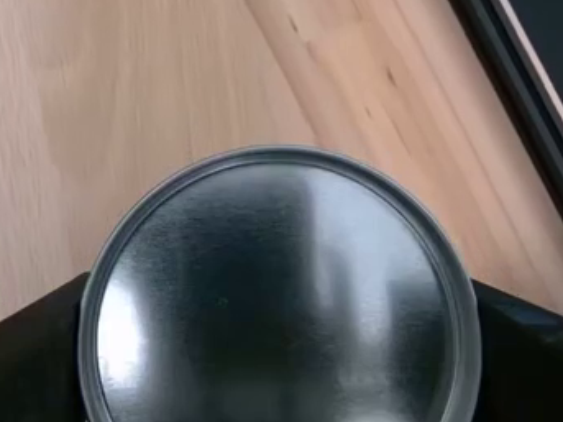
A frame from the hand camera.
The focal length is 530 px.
The distance between the lens and the spot at (391, 194) is 100 millimeters.
Looking through the camera, the spot at (251, 406) is about 92 millimeters away.
The spot at (512, 380) lies at roughly 85 millimeters from the camera.
The extra depth of the spot at (18, 138) over the silver-topped can seen at (278, 321) is 82 millimeters.
Seen from the camera, the spot at (324, 322) lies at a depth of 95 millimeters.
As far as I can tell, the spot at (107, 408) is 86 millimeters from the camera.
The spot at (268, 192) has a depth from the camera of 96 millimeters.
